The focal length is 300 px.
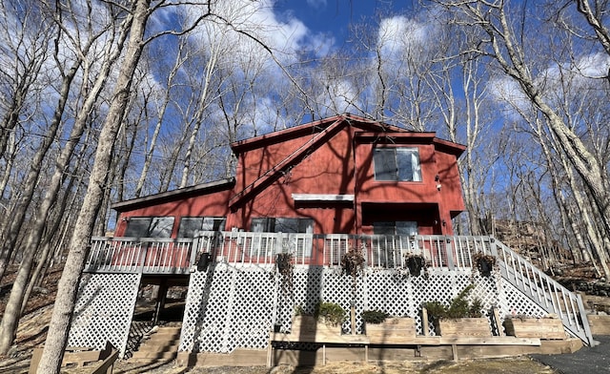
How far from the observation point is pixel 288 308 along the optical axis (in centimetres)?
844

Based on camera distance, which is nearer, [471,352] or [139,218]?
[471,352]

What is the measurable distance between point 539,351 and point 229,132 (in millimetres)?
21717

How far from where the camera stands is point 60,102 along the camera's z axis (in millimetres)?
11492

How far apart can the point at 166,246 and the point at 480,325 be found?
10382 millimetres

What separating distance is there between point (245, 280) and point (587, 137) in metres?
24.9

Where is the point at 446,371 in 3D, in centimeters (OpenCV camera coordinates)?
(299, 389, 644)

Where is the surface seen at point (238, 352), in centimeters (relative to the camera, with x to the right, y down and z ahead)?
(-171, 426, 786)

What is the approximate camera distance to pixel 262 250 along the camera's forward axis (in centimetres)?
992

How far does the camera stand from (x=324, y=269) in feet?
29.0

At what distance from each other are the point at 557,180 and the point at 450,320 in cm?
1828

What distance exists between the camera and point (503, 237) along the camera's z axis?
28.7 metres

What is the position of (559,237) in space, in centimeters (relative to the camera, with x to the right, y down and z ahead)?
(3004, 592, 3606)

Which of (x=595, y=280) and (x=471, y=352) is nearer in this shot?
(x=471, y=352)

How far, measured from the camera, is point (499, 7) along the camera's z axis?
9.62 m

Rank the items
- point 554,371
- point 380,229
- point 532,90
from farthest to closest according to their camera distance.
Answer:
point 380,229 > point 532,90 > point 554,371

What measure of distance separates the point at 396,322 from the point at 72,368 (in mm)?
8352

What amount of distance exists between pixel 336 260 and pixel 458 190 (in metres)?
7.63

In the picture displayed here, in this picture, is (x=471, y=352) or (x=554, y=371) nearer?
(x=554, y=371)

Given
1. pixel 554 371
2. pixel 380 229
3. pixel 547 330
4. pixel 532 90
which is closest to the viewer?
pixel 554 371

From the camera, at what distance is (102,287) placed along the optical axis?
9656mm

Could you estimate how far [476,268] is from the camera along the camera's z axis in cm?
858

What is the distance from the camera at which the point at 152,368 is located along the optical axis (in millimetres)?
7875
